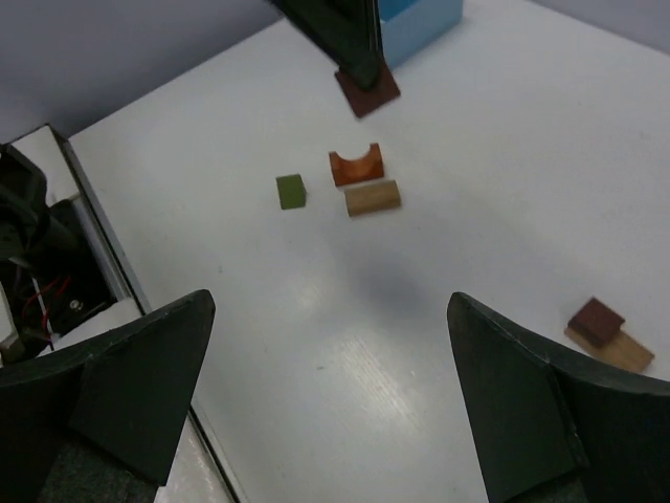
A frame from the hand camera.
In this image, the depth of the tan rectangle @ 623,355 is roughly 32.9 cm.
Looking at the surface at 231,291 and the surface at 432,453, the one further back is the surface at 231,291.
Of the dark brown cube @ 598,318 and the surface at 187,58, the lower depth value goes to the dark brown cube @ 598,318.
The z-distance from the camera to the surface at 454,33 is 61.7 cm.
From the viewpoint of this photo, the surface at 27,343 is 44.8 cm away.
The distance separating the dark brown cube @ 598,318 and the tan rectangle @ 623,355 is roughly 3.5 cm.
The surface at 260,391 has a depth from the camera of 37.7 cm.
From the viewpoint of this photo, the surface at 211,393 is 38.3 cm away.
